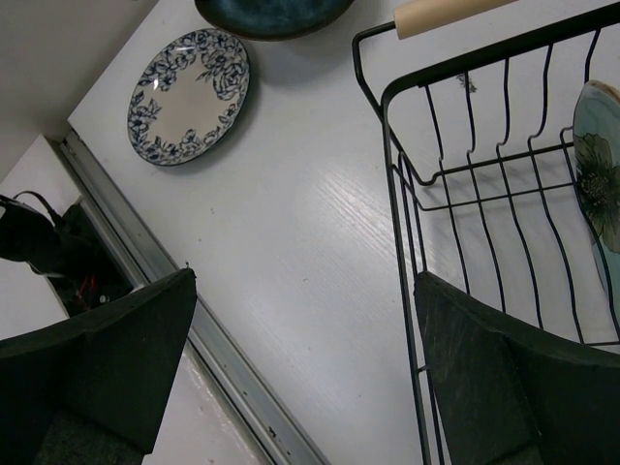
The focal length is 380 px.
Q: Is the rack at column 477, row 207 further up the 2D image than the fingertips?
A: Yes.
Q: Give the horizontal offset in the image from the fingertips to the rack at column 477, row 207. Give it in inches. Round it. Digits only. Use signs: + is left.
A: -6
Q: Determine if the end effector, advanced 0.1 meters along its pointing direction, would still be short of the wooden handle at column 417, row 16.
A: Yes.
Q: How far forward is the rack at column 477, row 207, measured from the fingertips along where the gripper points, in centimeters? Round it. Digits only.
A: 17
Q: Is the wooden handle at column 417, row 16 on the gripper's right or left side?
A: right
